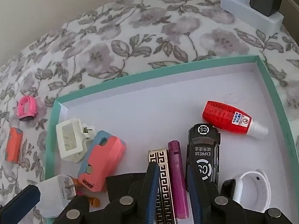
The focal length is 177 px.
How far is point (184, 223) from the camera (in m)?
0.164
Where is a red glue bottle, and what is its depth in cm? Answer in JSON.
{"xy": [227, 119], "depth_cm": 17.8}
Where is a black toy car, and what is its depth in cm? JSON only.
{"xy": [202, 153], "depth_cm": 16.0}
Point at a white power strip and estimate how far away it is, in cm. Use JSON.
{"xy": [249, 8], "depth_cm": 23.1}
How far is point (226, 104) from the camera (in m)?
0.206
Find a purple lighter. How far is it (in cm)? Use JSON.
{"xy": [178, 180], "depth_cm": 16.6}
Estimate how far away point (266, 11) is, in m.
0.210
